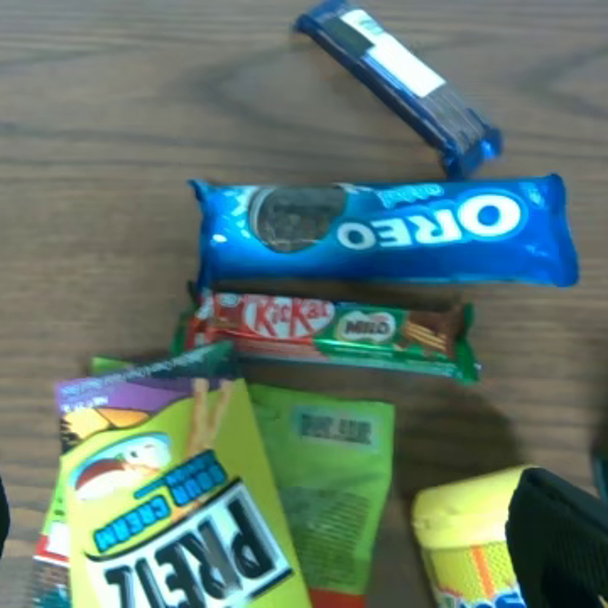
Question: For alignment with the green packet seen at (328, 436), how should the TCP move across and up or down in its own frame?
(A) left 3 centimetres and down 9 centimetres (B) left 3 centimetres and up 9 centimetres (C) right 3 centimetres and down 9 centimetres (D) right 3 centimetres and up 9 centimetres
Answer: C

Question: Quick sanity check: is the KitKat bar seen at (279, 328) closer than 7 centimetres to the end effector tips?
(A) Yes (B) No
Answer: B

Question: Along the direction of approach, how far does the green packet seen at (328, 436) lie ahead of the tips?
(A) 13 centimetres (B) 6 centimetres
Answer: A

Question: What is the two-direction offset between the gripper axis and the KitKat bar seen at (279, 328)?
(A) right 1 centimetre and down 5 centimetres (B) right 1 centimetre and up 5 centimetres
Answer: A

